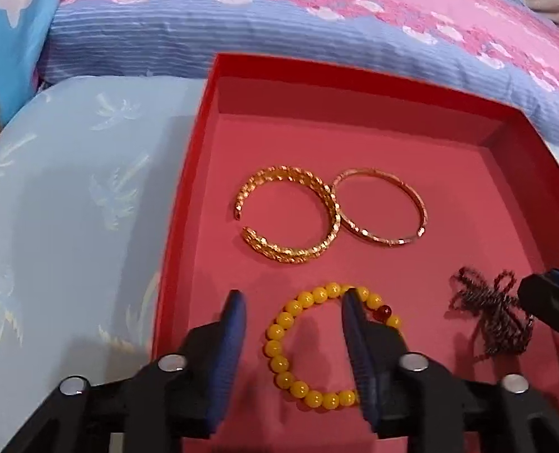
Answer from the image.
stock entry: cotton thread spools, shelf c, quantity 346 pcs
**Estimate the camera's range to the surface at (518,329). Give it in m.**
around 0.150 m

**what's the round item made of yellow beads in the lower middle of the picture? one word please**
bracelet

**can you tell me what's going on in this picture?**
a dark gripper is held over an open red box with some jewellery in it, resting on patterned fabric.

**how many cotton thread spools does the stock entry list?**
it lists 346 pcs.

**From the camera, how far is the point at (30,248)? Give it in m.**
around 0.153 m

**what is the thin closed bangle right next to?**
it's next to the thicker gold bangle with the open gap.

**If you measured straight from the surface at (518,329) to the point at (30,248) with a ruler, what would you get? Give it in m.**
around 0.272 m

